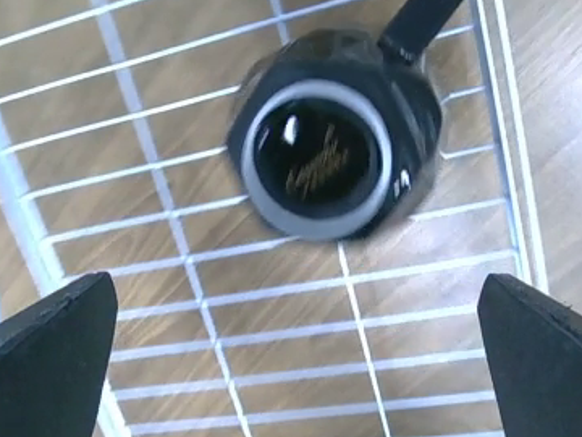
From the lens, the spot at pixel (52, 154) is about fourteen inches away.
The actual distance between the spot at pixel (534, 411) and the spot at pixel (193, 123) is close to eleven inches.
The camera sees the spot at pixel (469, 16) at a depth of twelve inches.
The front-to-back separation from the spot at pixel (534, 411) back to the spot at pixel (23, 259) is eleven inches.
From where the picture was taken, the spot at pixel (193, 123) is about fourteen inches away.
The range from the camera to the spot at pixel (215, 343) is fifteen inches.
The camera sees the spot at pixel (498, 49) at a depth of twelve inches.
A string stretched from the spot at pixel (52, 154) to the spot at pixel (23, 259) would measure three inches.
